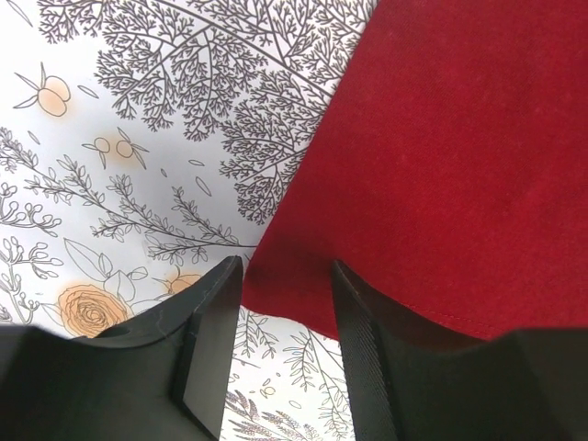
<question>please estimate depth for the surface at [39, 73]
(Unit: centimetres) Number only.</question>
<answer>12.8</answer>
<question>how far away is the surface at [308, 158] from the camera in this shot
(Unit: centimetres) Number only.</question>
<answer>13.1</answer>
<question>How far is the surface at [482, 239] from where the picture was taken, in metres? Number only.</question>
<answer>0.138</answer>
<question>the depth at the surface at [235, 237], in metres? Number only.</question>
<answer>0.150</answer>
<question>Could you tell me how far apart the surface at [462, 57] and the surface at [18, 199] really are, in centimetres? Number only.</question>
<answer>18.0</answer>
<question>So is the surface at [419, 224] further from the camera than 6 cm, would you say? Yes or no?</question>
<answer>Yes</answer>
